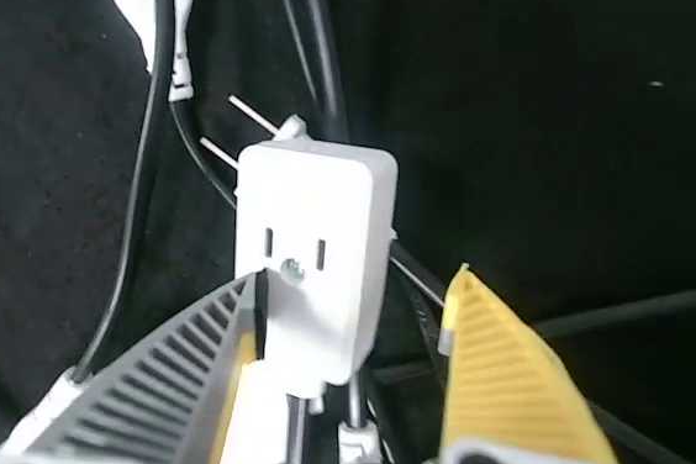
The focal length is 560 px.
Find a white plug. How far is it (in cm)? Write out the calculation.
Position in the image: (316, 200)
Endpoints: (299, 397), (319, 142)
Size in the image = √((319 - 299)² + (397 - 142)²) = 256 px
True size ≈ 5.4 cm
Depth = focal length · true size / size in the image = 560 · 5.4 / 256 = 11.8 cm
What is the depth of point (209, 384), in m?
0.093
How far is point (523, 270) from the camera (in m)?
0.139
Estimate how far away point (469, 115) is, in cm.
13.6
